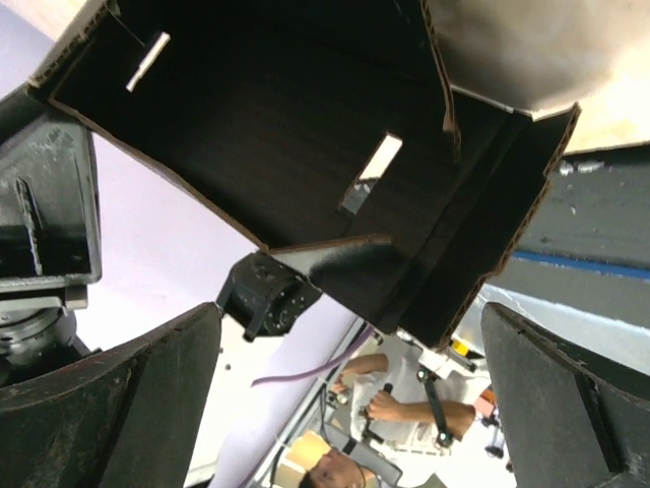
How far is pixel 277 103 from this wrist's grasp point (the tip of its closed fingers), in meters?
0.081

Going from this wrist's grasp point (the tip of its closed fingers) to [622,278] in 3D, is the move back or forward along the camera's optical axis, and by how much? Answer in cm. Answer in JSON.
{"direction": "forward", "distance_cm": 2.5}

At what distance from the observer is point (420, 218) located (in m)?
0.128

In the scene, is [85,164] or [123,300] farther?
[123,300]

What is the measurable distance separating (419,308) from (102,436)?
0.077 meters

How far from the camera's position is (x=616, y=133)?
11.1 cm

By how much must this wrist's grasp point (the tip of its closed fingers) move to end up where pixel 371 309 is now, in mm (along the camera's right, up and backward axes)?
(4, 3, 24)

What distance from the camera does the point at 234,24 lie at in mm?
187

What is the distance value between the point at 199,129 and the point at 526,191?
0.126 m

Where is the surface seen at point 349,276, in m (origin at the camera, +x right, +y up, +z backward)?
(0.008, -0.010, -0.131)

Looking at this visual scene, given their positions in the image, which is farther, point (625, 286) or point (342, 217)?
point (625, 286)

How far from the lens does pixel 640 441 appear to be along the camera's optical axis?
0.198ft

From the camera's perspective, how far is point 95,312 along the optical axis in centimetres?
73.5

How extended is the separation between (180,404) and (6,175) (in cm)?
13.0

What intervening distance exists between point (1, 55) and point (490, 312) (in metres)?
0.793

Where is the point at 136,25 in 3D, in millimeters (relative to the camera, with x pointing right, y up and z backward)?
(-75, 87, -181)

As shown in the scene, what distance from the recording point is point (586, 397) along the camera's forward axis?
0.249 ft

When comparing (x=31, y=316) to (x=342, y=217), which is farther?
(x=31, y=316)

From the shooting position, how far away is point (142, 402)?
0.311ft

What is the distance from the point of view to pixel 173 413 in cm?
11.0

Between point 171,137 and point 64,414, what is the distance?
13.3 centimetres

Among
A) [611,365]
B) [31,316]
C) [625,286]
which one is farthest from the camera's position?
[31,316]

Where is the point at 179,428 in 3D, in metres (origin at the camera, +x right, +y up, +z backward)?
(-0.037, -0.047, -0.114)

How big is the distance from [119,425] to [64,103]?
0.447 feet

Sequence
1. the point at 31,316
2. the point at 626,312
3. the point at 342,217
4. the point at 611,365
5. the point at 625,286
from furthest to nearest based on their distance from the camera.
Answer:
the point at 31,316
the point at 626,312
the point at 625,286
the point at 342,217
the point at 611,365

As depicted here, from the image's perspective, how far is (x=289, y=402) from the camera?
0.998m

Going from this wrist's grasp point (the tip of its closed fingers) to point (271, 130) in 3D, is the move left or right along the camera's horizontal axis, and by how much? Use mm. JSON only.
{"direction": "left", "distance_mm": 28}
